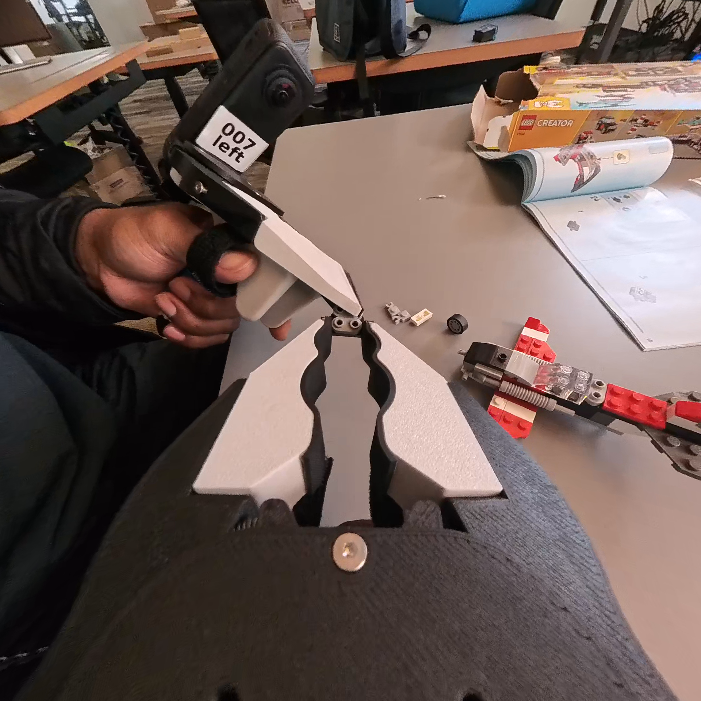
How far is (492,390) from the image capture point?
0.193 m

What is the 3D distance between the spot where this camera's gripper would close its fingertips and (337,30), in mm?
1058

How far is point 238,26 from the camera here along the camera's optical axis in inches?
41.95

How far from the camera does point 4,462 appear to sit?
6.77 inches

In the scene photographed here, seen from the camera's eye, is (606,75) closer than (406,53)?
Yes

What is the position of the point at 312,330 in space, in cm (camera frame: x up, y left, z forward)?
(0.8, 1.6, 12.1)

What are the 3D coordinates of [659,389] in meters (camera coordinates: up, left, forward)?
(-0.024, -0.191, 0.182)

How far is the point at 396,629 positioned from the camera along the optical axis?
1.67 inches

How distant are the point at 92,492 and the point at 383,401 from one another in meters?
0.240

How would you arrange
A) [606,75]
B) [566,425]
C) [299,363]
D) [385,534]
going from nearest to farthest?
[385,534], [299,363], [566,425], [606,75]

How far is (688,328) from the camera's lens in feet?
0.671

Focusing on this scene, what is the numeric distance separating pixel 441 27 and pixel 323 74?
1.829 feet

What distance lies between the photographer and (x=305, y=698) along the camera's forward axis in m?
0.037

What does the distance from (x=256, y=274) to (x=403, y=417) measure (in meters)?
0.124

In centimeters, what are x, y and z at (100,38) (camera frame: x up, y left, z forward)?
(469.8, 376.4, 442.4)

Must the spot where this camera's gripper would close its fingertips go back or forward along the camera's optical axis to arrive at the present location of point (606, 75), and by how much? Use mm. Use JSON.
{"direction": "forward", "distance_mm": 239}

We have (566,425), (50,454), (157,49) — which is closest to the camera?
(566,425)

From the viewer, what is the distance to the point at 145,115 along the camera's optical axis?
139.07 inches

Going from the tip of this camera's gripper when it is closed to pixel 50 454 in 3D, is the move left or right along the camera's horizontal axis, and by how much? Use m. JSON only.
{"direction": "left", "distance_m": 0.197}

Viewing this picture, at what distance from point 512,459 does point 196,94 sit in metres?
5.356

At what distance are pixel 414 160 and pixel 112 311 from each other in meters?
0.399

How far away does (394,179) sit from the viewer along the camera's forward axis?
376 millimetres

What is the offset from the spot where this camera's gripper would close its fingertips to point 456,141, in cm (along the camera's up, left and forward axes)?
(28.9, -15.5, 27.4)

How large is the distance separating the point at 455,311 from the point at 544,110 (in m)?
0.308

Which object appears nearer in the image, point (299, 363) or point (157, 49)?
point (299, 363)

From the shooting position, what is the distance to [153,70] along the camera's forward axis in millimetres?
1875

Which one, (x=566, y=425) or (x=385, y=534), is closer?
(x=385, y=534)
